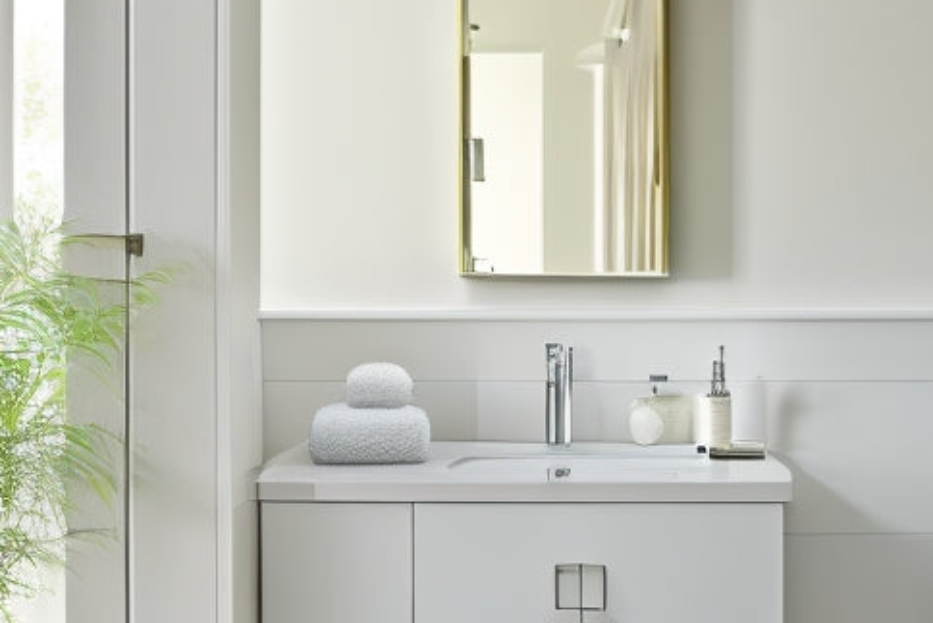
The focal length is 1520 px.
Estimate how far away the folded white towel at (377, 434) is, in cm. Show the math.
Edges: (308, 435), (431, 435)
Physical size ≈ 21.3 cm
Size in the image = 431 - 308 = 123 px
Depth = focal length · physical size / size in the image = 1520 · 21.3 / 123 = 263.2 cm
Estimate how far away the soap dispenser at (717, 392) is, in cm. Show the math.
Edges: (718, 347), (721, 449)
Physical size ≈ 18.6 cm
Size in the image = √((721 - 718)² + (449 - 347)²) = 102 px
Depth = focal length · physical size / size in the image = 1520 · 18.6 / 102 = 277.2 cm
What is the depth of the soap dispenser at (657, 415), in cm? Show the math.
Edges: (661, 374), (661, 445)
Physical size ≈ 13.2 cm
Size in the image = 445 - 374 = 71 px
Depth = focal length · physical size / size in the image = 1520 · 13.2 / 71 = 282.6 cm
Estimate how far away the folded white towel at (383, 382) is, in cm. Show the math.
Edges: (344, 385), (414, 385)
Physical size ≈ 12.3 cm
Size in the image = 414 - 344 = 70 px
Depth = focal length · physical size / size in the image = 1520 · 12.3 / 70 = 267.1 cm
